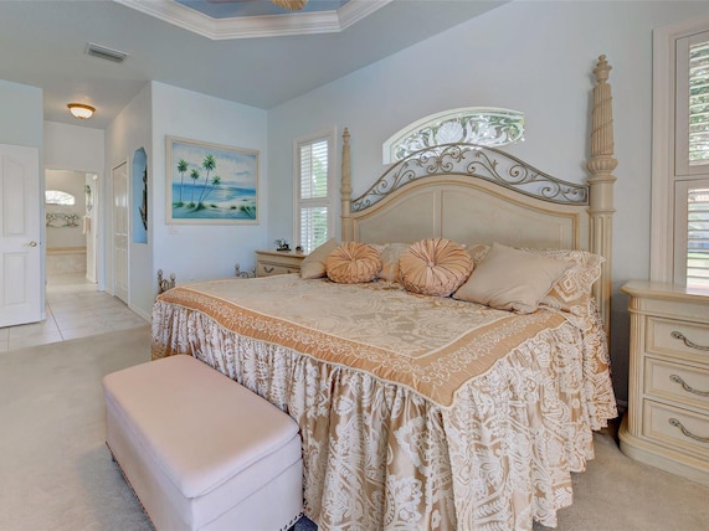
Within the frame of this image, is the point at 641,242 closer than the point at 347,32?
Yes

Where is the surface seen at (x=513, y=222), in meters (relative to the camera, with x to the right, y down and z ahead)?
(1.15, -0.31, 2.60)

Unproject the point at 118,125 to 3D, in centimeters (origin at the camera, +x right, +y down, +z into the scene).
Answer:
(-354, -209, 535)

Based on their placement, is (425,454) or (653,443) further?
(653,443)

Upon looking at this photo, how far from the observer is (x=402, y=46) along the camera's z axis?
329cm

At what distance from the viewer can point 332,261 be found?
279cm

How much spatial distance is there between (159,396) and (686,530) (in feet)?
6.96

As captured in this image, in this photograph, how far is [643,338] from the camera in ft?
5.86

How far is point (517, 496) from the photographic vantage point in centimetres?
113

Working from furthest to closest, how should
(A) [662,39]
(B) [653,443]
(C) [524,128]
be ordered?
1. (C) [524,128]
2. (A) [662,39]
3. (B) [653,443]

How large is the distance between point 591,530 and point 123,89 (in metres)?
5.72

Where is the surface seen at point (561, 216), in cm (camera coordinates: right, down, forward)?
(138, -33, 241)

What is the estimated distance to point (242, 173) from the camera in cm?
483

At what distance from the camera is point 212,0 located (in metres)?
2.88

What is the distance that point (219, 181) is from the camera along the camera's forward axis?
4633 mm

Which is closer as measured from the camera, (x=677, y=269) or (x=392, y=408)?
(x=392, y=408)

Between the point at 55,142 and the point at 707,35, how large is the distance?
779 cm

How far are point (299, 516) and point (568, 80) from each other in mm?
2955

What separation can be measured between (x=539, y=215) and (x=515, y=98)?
0.91m

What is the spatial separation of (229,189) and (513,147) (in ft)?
11.5

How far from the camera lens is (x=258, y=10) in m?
2.99

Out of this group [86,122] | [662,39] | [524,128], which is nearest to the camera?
[662,39]

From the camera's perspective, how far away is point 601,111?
221cm
